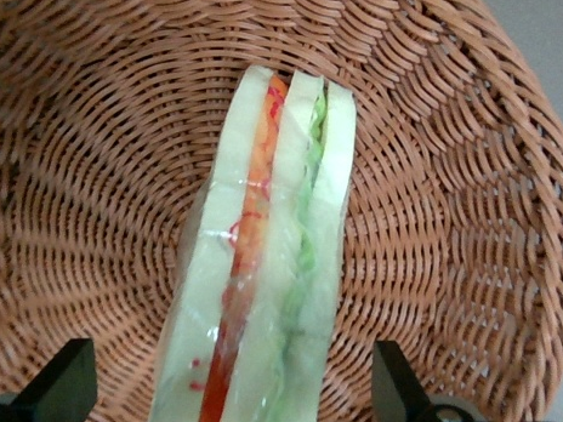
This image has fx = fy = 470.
[request] How far must the end effector move forward until its tips are level with the reddish-brown wicker basket at x=64, y=142?
A. 1 inch
B. 3 inches
[reply] B
[request] Tell me whether the sandwich at x=269, y=288 sits left of the fingers.
A. Yes
B. No
[reply] B
[request] The reddish-brown wicker basket at x=64, y=142 left of the gripper?
A. Yes
B. No
[reply] A
[request] I'd like the distance from the camera to the sandwich at x=269, y=288.
A. 21 inches
B. 11 inches
C. 6 inches
D. 3 inches
[reply] C
[request] To have my jaws aim straight at the reddish-brown wicker basket at x=64, y=142, which way in my camera view: up or down?
A. up
B. down
[reply] A
[request] From the wrist camera's point of view, how high or low is the sandwich at x=269, y=288 relative to the gripper's aim?
A. up: 1 inch
B. down: 1 inch
[reply] A
